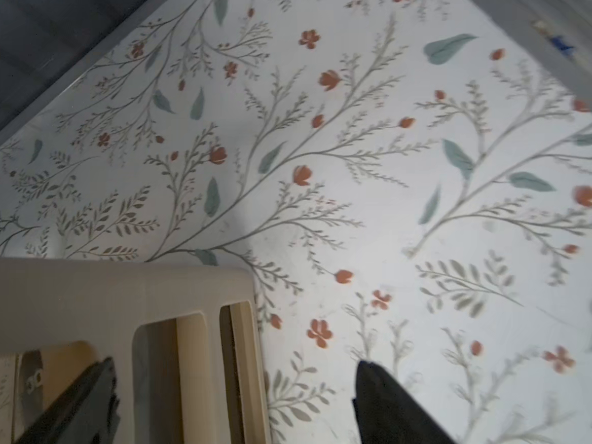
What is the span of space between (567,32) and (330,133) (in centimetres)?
17.4

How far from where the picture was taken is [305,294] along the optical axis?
0.25m

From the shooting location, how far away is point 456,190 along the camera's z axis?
242 mm

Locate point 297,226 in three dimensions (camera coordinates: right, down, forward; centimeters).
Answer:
(-0.1, 0.2, 25.9)

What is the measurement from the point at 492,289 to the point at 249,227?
0.525 ft

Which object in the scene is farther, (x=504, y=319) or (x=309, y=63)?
(x=309, y=63)

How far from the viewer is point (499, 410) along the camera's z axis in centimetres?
22.6

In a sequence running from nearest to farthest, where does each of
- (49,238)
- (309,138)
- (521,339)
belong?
1. (521,339)
2. (309,138)
3. (49,238)

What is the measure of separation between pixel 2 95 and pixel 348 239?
1.308 feet

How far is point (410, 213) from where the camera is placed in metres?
0.25

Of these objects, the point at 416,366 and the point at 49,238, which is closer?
the point at 416,366

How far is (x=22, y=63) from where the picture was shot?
1.017 ft

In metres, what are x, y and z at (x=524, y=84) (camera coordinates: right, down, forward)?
(0.145, -0.084, 0.242)

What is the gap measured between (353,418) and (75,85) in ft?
1.24

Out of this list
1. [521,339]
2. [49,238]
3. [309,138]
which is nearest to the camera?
[521,339]

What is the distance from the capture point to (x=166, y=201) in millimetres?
283

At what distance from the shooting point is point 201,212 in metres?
0.28

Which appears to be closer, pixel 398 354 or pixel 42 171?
pixel 398 354

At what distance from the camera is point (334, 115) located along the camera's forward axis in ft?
0.86

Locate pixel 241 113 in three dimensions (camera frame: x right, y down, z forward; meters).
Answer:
(-0.047, -0.086, 0.278)

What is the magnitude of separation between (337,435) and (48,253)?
11.38 inches

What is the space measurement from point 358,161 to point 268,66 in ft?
0.35

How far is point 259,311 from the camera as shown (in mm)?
257
